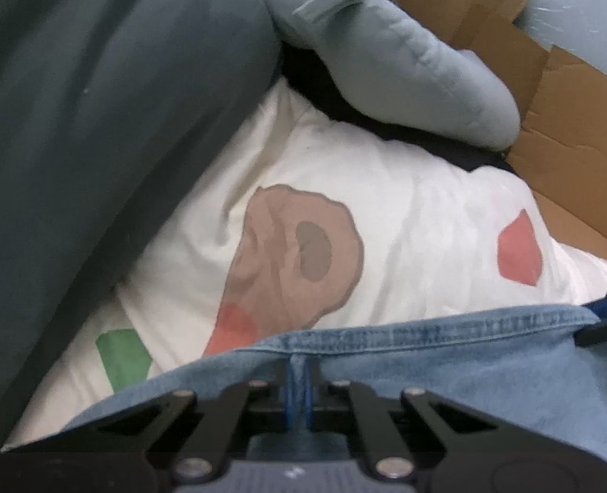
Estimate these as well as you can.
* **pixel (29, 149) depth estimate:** 10 cm.
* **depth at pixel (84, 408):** 13 cm.
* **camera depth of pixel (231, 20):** 15 cm.
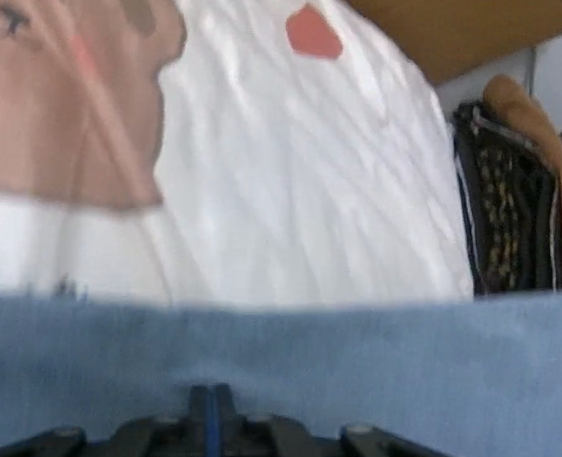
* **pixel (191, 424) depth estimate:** 10 cm.
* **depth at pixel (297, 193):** 22 cm.
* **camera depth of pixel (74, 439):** 8 cm.
